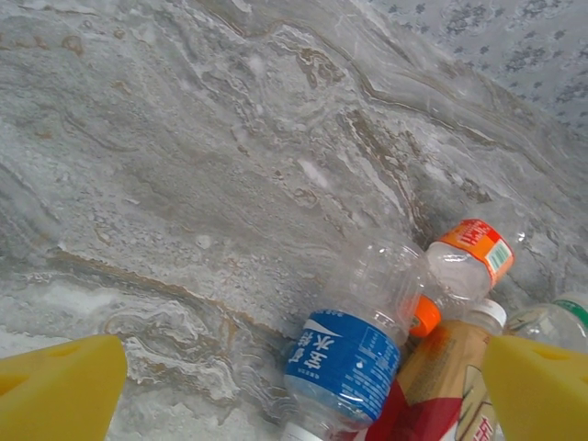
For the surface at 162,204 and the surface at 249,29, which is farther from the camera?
surface at 249,29
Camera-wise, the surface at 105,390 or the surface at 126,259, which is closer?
surface at 105,390
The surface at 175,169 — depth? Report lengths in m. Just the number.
0.259
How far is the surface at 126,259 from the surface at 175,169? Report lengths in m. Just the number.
0.072
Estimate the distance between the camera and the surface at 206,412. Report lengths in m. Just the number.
0.219
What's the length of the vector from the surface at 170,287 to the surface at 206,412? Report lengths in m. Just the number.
0.080
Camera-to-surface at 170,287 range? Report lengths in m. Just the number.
0.232
